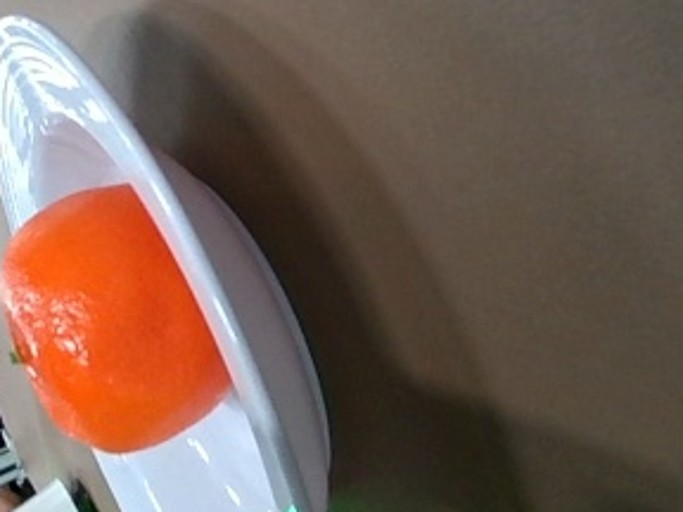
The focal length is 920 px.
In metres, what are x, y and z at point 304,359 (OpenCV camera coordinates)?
(-0.008, 0.022, 0.201)

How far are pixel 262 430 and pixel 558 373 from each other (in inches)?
2.00

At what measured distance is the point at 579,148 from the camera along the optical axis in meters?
0.13

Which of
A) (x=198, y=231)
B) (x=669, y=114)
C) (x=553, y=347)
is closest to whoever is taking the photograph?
(x=669, y=114)

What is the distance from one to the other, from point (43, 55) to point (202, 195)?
54 mm

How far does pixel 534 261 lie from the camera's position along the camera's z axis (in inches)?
5.79

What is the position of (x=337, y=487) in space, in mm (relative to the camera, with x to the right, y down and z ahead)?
(-2, 61, 248)

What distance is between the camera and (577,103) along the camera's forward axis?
0.13m

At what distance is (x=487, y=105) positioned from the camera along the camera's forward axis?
0.466 feet

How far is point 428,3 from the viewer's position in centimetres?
14.5

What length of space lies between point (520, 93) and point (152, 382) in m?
0.12

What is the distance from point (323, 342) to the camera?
0.735 feet

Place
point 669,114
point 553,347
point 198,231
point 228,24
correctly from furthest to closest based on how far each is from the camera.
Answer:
1. point 228,24
2. point 198,231
3. point 553,347
4. point 669,114

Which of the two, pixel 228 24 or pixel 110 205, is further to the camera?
pixel 110 205

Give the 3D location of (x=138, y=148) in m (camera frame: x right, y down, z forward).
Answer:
(-0.039, -0.021, 0.173)

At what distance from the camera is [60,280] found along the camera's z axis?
0.713 ft

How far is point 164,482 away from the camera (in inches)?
12.82

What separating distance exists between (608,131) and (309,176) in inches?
3.33

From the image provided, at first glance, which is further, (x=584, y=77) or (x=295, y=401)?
(x=295, y=401)

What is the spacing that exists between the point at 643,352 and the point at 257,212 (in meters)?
0.12

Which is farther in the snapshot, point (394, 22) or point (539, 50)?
point (394, 22)

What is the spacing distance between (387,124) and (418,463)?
0.259 ft

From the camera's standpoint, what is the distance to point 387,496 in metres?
0.22
